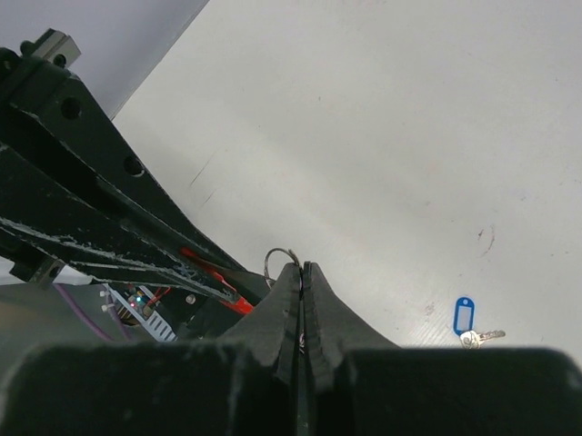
distance from camera to the spot at pixel [374, 306] (centimetres)? Round it.
Answer: 51
What's the camera's distance to the spot at pixel [370, 41] (centimetres)? Round it.
Answer: 60
Work out how far the spot at pixel [429, 383] is from the camera's viewpoint. Answer in centimetres. Round it.
Answer: 3
Does the spot at pixel [539, 203] or the spot at pixel [265, 27] sit farther from the camera?
Answer: spot at pixel [265, 27]
What is the distance between the camera and the spot at pixel [416, 19] (centimetres)? Round it.
Answer: 59
Judge whether the spot at pixel [464, 113] lies more than 20 cm away from the camera. (yes/no)
Answer: yes
